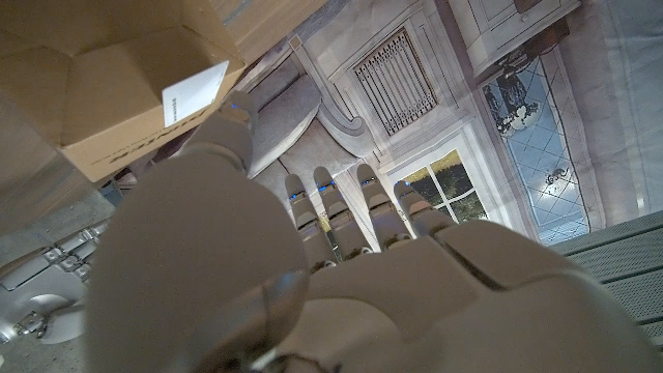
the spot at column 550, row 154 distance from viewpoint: 59.2 cm
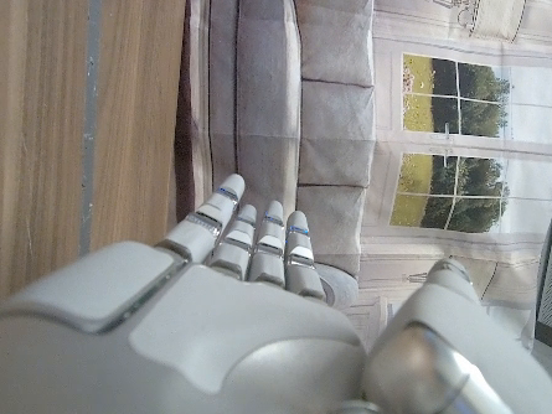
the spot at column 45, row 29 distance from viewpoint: 23.8 cm
